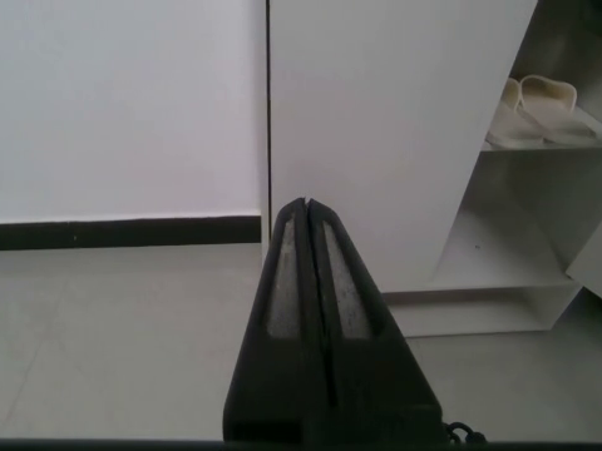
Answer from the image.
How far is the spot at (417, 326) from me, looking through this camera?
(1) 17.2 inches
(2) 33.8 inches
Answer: (2) 33.8 inches
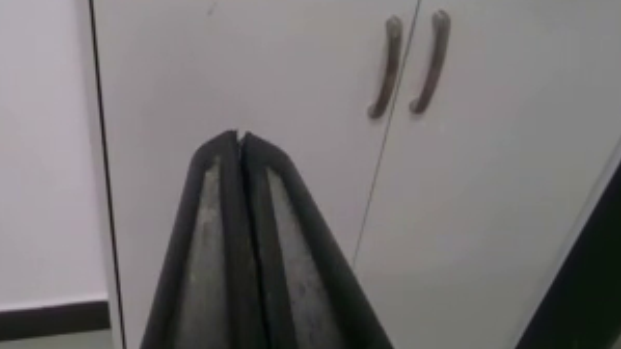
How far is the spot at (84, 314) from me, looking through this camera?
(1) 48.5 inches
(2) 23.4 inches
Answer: (1) 48.5 inches
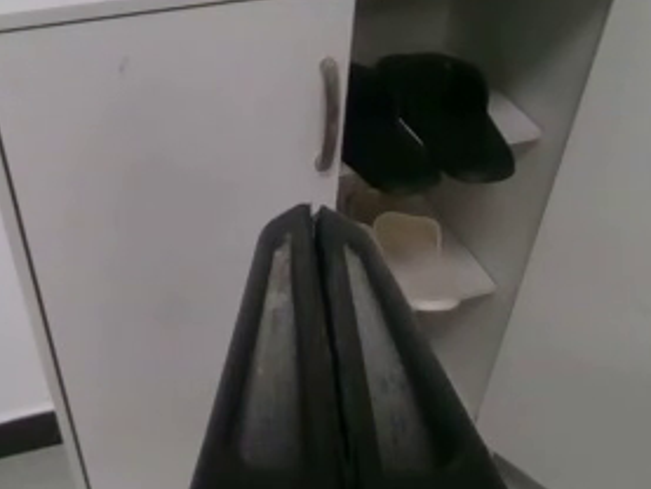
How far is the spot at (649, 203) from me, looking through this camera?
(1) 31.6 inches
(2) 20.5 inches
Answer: (1) 31.6 inches
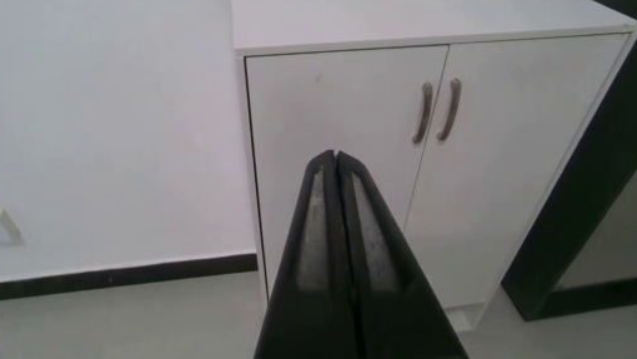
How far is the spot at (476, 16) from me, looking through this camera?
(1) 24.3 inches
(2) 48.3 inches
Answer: (1) 24.3 inches
